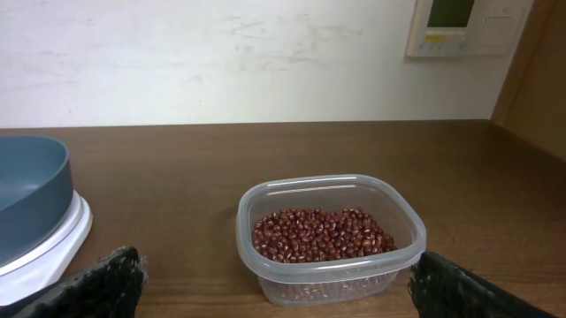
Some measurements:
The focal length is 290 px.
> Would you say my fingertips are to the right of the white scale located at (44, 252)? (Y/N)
Y
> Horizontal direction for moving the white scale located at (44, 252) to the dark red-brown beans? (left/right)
right
